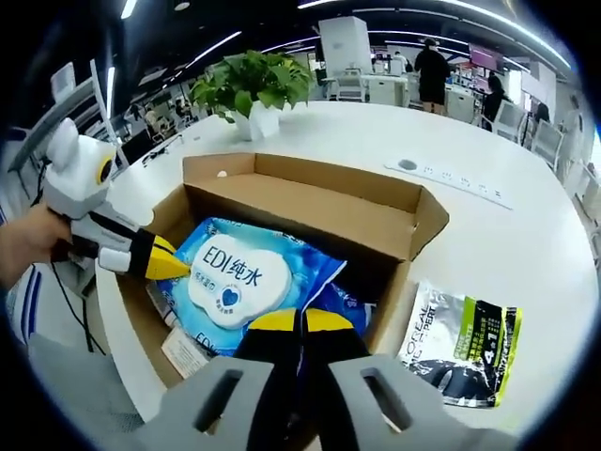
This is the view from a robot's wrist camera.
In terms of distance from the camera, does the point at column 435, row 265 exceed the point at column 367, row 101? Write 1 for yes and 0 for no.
0
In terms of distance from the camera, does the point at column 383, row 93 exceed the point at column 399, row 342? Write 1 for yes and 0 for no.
1
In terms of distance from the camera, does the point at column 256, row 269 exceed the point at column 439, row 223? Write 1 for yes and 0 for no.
1
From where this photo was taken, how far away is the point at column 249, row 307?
129 mm
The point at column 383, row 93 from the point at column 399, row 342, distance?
3041 mm
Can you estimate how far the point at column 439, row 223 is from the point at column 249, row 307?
141 mm
